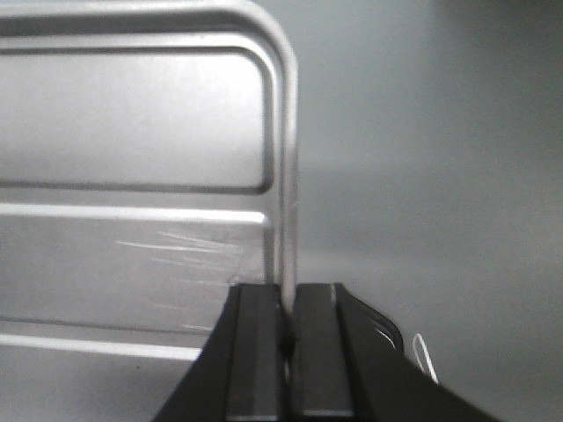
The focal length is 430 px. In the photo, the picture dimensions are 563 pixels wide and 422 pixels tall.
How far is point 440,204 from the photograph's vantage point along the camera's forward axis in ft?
3.042

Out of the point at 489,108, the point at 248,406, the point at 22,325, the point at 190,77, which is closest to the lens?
the point at 248,406

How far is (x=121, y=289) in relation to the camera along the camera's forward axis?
0.141 m

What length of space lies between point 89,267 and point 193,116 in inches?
2.40

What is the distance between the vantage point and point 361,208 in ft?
3.094

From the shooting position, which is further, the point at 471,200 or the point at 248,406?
the point at 471,200

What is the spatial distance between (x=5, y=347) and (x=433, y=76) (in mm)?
861

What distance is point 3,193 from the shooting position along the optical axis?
0.139 m

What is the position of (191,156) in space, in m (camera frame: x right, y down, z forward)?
(-0.026, -0.012, 0.126)

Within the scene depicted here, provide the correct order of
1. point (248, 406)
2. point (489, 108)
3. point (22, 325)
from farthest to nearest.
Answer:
1. point (489, 108)
2. point (22, 325)
3. point (248, 406)

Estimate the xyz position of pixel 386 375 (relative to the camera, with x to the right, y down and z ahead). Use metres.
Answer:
(0.018, 0.030, 0.073)

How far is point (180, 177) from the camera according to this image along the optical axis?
5.02 inches

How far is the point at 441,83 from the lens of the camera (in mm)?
868

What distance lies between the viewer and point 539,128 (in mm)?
925

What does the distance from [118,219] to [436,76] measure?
0.849 meters

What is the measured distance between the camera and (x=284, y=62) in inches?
4.46

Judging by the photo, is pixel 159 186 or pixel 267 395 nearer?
pixel 267 395

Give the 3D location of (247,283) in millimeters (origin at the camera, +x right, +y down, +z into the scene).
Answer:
(-9, 24, 120)

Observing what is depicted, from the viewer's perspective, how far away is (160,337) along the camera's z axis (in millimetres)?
144

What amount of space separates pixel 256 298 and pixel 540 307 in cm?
107.0

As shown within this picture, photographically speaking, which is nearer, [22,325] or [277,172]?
[277,172]

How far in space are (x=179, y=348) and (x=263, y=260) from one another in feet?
0.146

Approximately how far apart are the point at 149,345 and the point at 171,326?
0.43 inches
